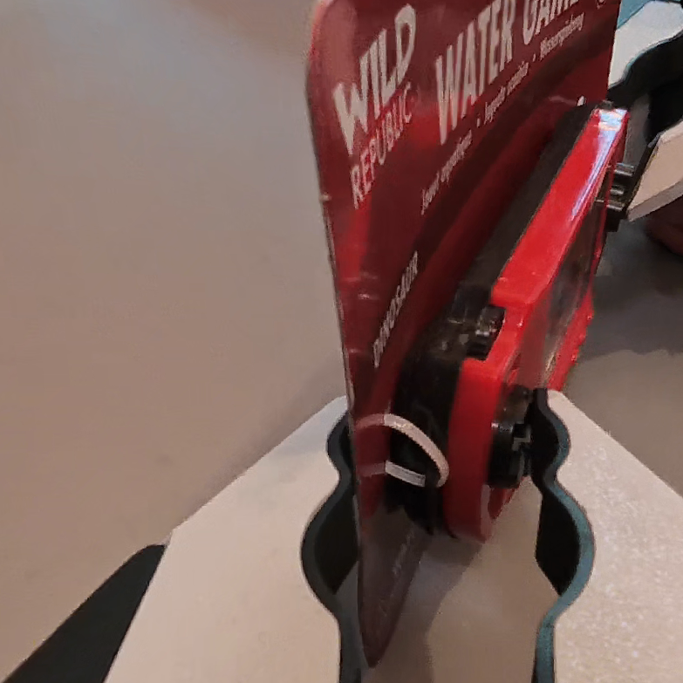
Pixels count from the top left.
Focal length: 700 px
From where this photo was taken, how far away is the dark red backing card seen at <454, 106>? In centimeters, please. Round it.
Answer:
13 centimeters
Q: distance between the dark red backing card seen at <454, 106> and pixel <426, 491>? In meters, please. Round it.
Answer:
0.07 meters
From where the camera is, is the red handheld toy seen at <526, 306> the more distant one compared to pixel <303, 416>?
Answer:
no
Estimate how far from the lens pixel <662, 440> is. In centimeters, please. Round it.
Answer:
26 centimeters
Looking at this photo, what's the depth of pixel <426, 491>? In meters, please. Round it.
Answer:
0.13 meters
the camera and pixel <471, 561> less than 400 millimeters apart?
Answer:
yes
